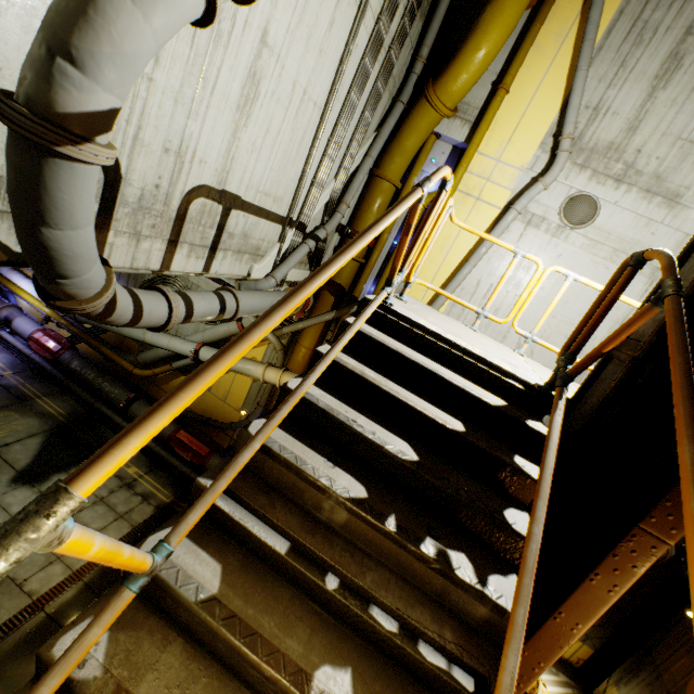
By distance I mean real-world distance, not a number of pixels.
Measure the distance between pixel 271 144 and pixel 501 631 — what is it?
6.48 metres

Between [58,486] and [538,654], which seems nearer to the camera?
[58,486]

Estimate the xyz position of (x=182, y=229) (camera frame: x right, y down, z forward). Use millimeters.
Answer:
(-2332, -1670, 4926)

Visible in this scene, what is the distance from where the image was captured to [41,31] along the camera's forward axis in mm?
2055

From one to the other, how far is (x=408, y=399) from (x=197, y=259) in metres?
4.33

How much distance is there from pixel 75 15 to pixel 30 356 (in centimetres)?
1433

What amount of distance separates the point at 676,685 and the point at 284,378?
1121 cm

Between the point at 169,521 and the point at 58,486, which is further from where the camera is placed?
the point at 169,521

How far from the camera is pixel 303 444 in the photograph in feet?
8.11

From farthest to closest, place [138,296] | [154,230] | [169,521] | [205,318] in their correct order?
[205,318] > [154,230] > [138,296] > [169,521]

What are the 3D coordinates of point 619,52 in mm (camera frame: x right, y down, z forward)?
(5818, -6280, 7402)

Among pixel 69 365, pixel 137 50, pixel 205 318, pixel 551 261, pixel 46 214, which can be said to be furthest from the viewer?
pixel 69 365

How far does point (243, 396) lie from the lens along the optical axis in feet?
38.7

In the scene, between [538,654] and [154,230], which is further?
[154,230]

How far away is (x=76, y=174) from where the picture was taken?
241 centimetres

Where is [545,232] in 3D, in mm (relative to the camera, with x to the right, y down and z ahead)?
(4776, -2746, 8328)

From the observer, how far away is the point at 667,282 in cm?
211

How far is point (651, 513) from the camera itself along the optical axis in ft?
7.71

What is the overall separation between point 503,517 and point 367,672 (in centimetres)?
121

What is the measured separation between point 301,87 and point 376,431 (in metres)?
5.73

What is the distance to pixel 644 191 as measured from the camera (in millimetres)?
7633

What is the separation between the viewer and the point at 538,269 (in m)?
5.00

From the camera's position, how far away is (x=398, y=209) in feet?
7.39
